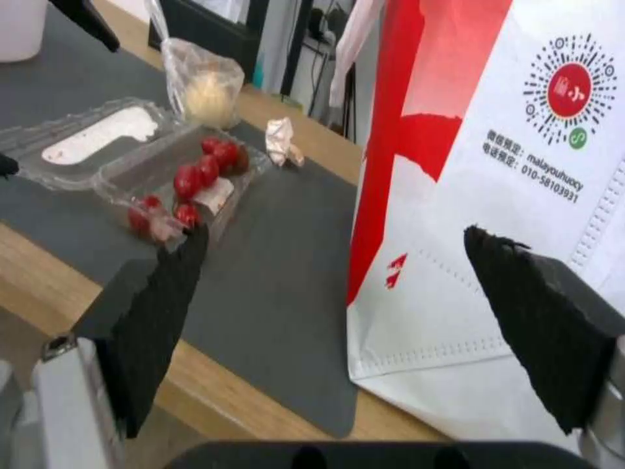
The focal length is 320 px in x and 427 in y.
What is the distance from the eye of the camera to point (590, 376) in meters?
0.075

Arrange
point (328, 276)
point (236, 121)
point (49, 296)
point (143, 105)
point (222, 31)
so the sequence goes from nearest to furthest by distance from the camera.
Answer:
point (49, 296) < point (328, 276) < point (143, 105) < point (236, 121) < point (222, 31)

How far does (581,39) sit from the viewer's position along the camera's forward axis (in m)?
0.169

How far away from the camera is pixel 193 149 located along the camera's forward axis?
41.1cm

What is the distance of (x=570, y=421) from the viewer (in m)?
0.080

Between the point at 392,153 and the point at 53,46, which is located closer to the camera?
the point at 392,153

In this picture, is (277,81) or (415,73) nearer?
(415,73)

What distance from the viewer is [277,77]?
150.4cm

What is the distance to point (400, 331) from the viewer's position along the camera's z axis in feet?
0.751

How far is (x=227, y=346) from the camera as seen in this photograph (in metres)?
0.232

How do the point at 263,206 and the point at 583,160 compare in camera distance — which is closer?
the point at 583,160

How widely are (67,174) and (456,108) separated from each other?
32.7cm

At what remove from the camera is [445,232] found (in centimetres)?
20.7

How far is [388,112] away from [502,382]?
0.543ft

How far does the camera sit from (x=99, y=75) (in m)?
0.460

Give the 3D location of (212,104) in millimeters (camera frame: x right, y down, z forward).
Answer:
(-150, -145, 471)

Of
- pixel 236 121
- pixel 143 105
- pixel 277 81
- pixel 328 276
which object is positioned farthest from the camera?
pixel 277 81

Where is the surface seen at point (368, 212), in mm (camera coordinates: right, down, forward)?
(45, -13, 262)

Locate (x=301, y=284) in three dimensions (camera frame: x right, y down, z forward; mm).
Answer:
(-12, 38, 320)

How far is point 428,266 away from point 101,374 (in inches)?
7.52

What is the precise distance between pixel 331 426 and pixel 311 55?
176.4 centimetres

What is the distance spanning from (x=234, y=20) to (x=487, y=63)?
692 mm

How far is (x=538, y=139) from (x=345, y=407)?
181mm
